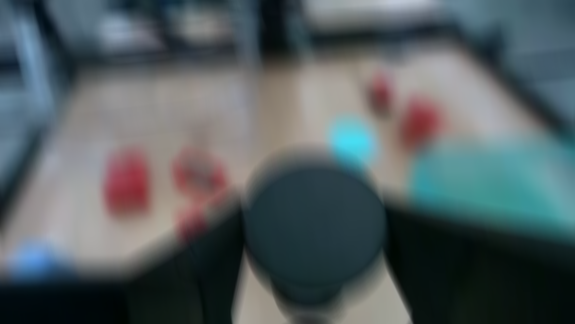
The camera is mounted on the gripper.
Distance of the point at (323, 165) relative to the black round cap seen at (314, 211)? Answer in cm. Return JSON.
{"estimate_cm": 1.6}
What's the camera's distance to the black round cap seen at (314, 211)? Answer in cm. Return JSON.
{"estimate_cm": 8.7}
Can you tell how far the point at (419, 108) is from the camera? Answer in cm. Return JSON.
{"estimate_cm": 36.8}
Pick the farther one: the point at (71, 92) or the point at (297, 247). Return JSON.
{"estimate": "point at (71, 92)"}
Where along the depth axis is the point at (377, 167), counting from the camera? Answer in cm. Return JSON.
{"estimate_cm": 37.8}
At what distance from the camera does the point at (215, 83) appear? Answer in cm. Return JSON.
{"estimate_cm": 49.5}
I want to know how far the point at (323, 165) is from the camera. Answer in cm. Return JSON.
{"estimate_cm": 9.5}
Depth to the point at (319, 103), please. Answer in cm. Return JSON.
{"estimate_cm": 45.9}
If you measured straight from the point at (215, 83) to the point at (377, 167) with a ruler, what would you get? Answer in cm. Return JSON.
{"estimate_cm": 30.1}
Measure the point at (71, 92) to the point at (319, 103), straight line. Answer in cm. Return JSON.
{"estimate_cm": 41.2}
